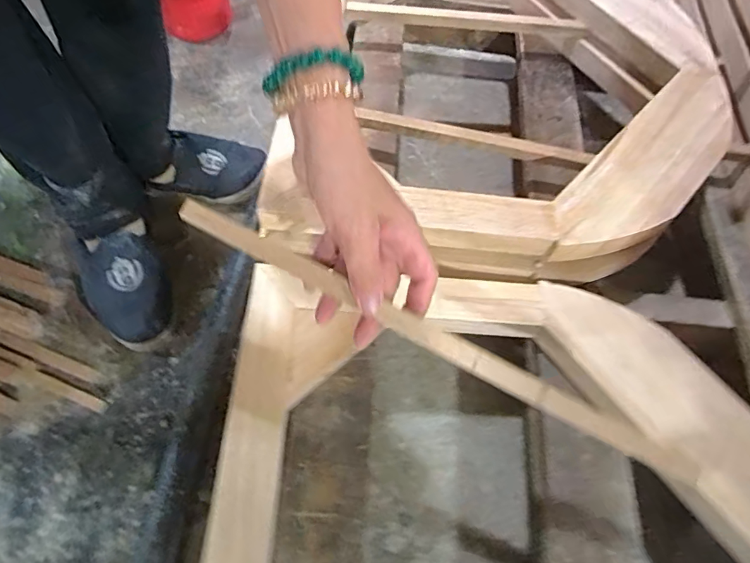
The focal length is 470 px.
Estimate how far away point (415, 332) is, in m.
0.31
